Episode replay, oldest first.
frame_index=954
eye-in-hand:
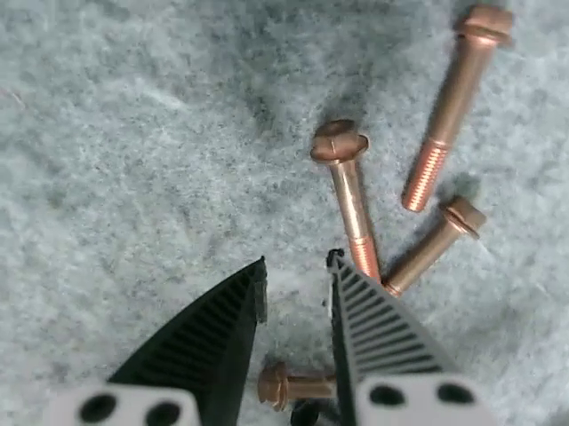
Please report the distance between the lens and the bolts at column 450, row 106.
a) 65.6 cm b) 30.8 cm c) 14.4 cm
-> c
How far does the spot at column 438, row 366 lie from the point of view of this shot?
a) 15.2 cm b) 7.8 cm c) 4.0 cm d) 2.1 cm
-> b
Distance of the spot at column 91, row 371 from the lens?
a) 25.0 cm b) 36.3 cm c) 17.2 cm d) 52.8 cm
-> c
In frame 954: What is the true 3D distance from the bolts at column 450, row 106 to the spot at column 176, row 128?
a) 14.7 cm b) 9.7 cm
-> b
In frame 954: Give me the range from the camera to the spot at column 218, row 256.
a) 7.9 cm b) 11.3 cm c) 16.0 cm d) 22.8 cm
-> c
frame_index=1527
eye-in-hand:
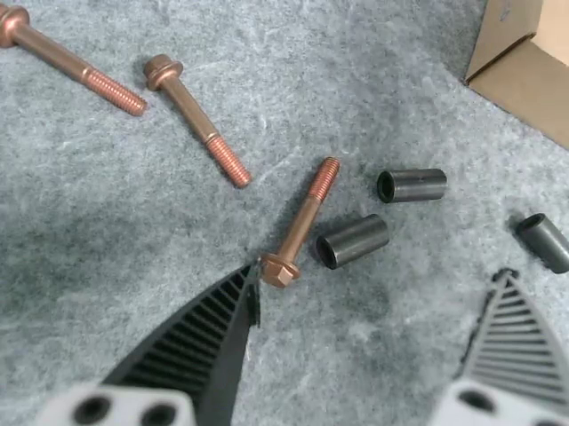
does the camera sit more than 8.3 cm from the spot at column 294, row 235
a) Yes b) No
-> a
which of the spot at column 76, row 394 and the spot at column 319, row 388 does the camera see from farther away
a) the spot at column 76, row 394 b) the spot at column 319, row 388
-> b
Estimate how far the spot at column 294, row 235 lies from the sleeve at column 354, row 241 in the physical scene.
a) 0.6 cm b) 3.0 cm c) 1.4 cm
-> b
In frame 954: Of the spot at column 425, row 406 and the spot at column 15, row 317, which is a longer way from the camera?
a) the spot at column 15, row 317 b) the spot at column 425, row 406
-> a
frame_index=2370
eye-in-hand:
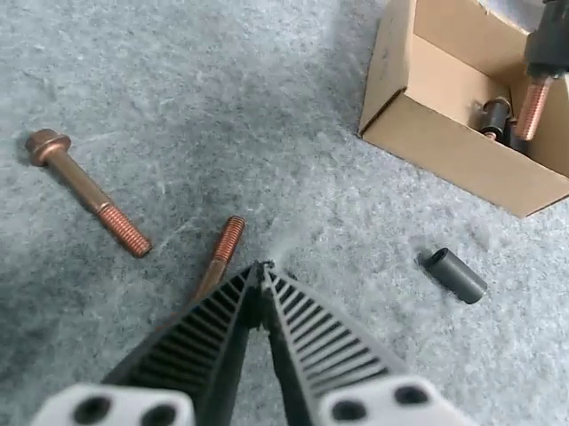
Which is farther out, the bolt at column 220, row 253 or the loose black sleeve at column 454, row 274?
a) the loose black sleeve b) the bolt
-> a
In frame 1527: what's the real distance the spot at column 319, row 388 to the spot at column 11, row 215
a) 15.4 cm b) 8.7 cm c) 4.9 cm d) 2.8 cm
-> a
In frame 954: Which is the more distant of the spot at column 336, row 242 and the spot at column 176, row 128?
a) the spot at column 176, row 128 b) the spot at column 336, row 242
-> b
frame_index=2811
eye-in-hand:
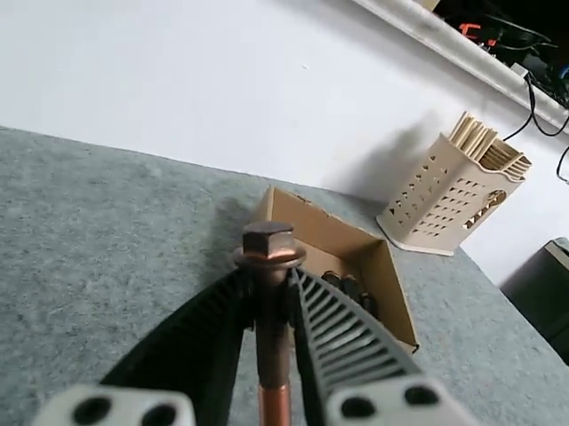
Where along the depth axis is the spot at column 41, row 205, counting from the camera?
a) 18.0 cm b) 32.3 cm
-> b
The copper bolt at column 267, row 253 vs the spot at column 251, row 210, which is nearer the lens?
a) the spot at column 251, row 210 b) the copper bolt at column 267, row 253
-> b
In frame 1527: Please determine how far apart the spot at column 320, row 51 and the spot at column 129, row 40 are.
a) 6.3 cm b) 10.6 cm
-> b
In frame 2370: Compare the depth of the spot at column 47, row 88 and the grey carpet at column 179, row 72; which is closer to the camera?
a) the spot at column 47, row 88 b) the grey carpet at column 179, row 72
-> a
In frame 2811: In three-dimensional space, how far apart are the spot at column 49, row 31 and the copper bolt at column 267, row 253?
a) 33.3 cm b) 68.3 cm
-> a
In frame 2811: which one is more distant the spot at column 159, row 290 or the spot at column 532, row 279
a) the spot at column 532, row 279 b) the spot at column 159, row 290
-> a
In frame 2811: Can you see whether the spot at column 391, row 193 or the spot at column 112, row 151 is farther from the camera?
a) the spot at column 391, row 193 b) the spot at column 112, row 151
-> a
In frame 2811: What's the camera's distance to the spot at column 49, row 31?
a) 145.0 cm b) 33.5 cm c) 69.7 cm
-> b
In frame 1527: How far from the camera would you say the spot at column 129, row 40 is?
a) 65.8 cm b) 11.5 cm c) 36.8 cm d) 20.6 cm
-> d
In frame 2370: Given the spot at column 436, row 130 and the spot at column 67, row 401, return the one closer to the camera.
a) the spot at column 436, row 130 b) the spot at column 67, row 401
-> b
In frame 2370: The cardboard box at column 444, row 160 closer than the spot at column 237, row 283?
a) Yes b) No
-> b
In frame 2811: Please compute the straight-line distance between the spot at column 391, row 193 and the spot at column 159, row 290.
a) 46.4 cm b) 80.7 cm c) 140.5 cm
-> a
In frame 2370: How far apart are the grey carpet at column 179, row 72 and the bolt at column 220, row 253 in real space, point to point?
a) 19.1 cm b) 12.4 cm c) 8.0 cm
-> b
